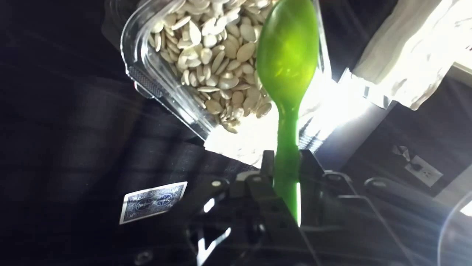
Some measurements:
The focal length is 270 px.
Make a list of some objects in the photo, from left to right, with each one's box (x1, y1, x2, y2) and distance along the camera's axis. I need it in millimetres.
1. blue playing card: [119, 181, 187, 225], 366 mm
2. clear plastic container: [120, 0, 331, 140], 183 mm
3. white pumpkin seed: [188, 20, 202, 45], 205 mm
4. white pumpkin seed: [203, 34, 217, 48], 220 mm
5. white pumpkin seed: [203, 65, 211, 80], 235 mm
6. white pumpkin seed: [205, 100, 223, 115], 259 mm
7. white pumpkin seed: [206, 75, 219, 86], 248 mm
8. white pumpkin seed: [211, 51, 225, 73], 240 mm
9. white pumpkin seed: [218, 77, 239, 89], 252 mm
10. white pumpkin seed: [219, 90, 233, 99], 258 mm
11. white pumpkin seed: [222, 40, 237, 59], 244 mm
12. white pumpkin seed: [231, 91, 244, 106], 267 mm
13. white pumpkin seed: [236, 42, 255, 63], 249 mm
14. white pumpkin seed: [239, 24, 256, 42], 238 mm
15. white pumpkin seed: [241, 62, 254, 74], 256 mm
16. white pumpkin seed: [256, 103, 272, 118], 287 mm
17. white power outlet: [405, 156, 443, 187], 1027 mm

